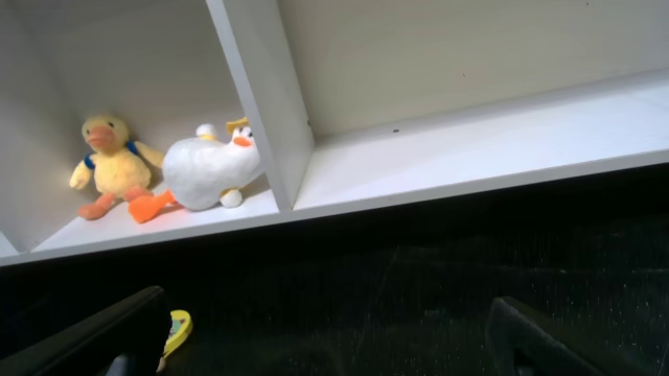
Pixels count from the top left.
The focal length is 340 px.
what depth is the point at (665,240) at
In mm, please. 300 millimeters
How far does the point at (503,134) lie from the point of view of this shot? In mm, please. 363 millimeters
Tell me how far into the scene the point at (397,303) sits, measured from the camera. In mm, please. 307 millimeters
Less than 100 millimeters between the lens and the point at (274,183)? Yes or no? no
What distance is the point at (118,214) from the camera at? In mm, please. 411 millimeters
